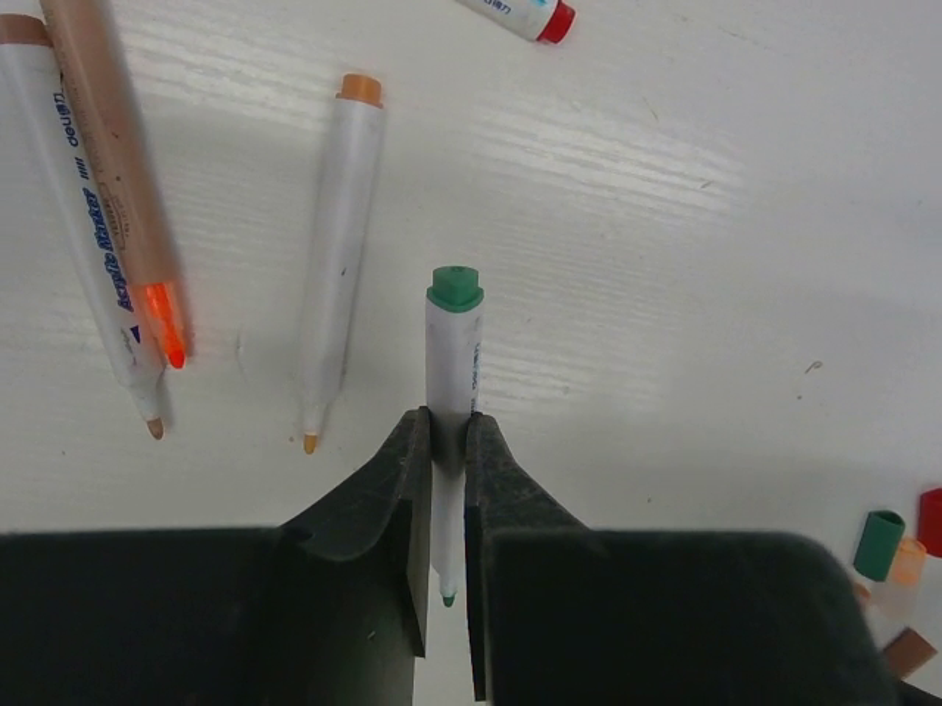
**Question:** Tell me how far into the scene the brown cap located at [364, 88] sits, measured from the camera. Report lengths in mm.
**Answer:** 153 mm

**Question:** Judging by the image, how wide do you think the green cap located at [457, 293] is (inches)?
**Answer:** 0.4 in

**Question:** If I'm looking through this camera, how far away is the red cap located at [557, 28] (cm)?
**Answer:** 15.6 cm

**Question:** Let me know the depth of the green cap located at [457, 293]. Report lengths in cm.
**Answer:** 12.1 cm

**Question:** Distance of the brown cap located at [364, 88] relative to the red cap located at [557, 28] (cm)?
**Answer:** 5.5 cm

